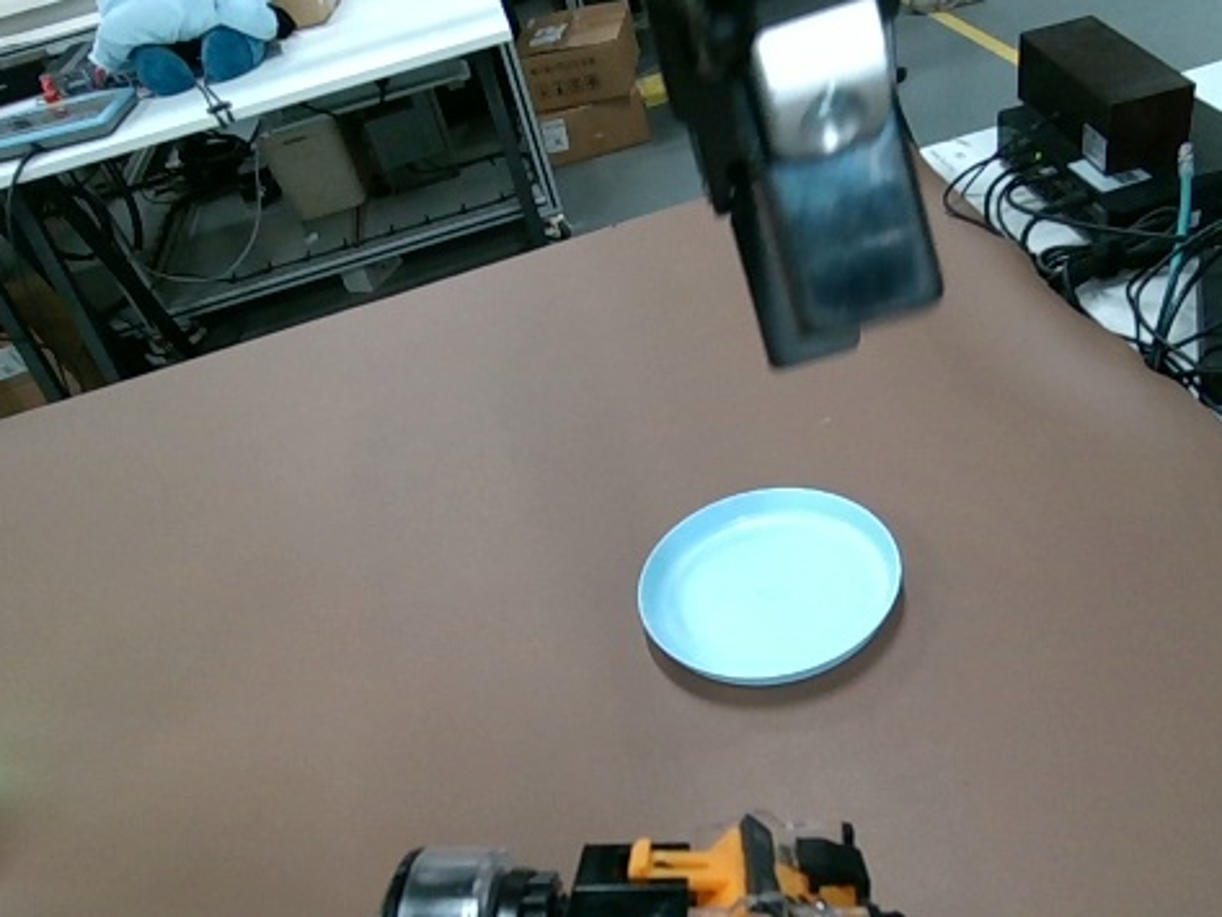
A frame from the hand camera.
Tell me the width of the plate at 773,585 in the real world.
183 millimetres
